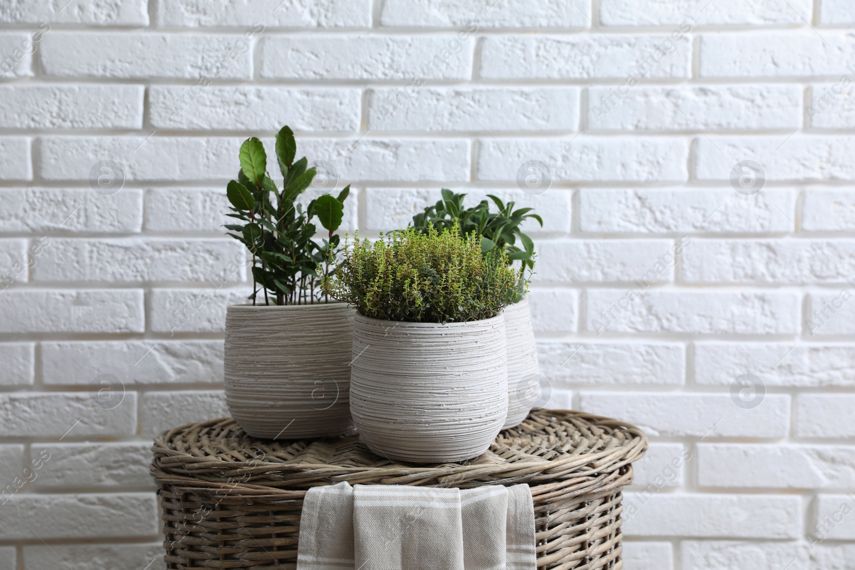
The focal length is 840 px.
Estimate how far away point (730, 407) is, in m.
0.978
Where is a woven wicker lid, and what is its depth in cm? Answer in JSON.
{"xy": [360, 465], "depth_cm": 70.9}
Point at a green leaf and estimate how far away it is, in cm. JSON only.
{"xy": [253, 161], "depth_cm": 75.6}
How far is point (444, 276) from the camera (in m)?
0.681
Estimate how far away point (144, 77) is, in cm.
95.2
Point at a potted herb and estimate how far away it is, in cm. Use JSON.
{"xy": [286, 303], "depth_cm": 80.3}
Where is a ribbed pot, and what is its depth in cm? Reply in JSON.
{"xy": [429, 387], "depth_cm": 67.8}
